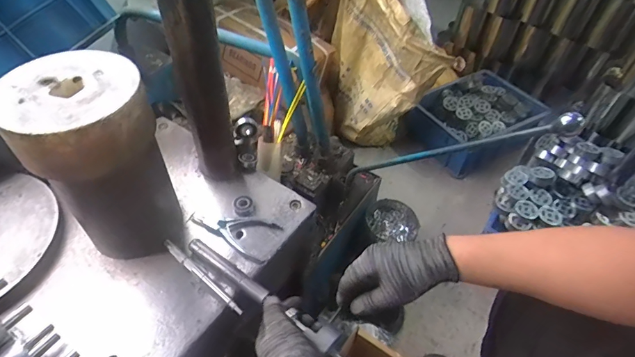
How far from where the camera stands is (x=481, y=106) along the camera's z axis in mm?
1359

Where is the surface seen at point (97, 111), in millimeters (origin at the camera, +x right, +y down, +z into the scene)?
(-222, -67, 395)

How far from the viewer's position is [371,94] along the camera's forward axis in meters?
1.21

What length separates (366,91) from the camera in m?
1.22

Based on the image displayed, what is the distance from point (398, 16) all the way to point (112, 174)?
787 millimetres

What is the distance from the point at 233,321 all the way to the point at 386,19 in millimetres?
848

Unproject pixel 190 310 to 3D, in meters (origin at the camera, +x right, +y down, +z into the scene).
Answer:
(-0.169, 0.176, 0.523)

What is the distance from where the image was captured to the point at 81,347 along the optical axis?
49.1 centimetres

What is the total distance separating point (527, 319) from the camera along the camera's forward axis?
516mm

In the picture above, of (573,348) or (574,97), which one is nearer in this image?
(573,348)

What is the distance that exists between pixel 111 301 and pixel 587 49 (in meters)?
1.69

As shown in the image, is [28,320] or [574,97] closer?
[28,320]

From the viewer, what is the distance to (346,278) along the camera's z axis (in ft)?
1.71

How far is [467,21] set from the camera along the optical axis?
1.62 metres

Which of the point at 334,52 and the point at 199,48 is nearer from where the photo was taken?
the point at 199,48

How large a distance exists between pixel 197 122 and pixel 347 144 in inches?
33.37

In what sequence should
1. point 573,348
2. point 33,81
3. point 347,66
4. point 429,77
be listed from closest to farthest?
point 33,81
point 573,348
point 429,77
point 347,66

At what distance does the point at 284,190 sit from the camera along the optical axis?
0.67 meters

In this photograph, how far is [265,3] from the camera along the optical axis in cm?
62.5

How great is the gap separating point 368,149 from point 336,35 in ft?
1.34

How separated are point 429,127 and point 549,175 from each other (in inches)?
19.09

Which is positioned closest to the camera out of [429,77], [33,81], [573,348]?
[33,81]

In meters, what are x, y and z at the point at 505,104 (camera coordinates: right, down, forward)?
(0.690, -0.270, 1.431)
